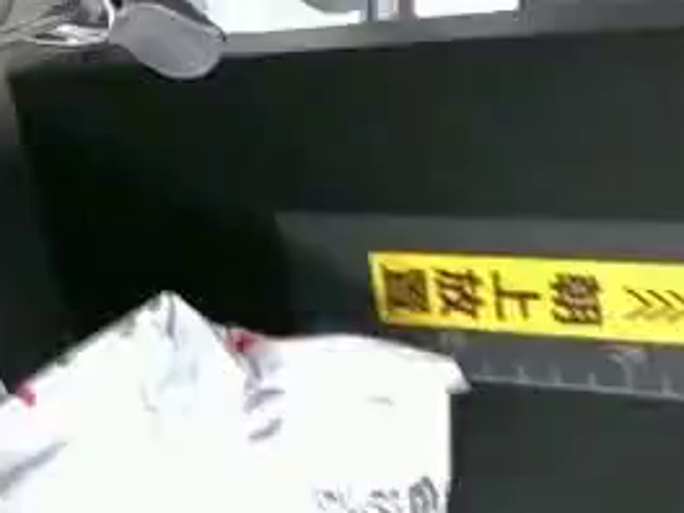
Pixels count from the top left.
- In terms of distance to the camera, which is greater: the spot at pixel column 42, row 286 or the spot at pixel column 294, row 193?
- The more distant is the spot at pixel column 42, row 286.
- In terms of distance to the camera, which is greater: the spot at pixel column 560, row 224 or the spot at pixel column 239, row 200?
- The more distant is the spot at pixel column 239, row 200.
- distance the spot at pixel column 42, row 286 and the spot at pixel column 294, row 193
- About 3.8 inches, straight-line.
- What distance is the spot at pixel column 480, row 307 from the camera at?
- It's about 11.2 inches away.
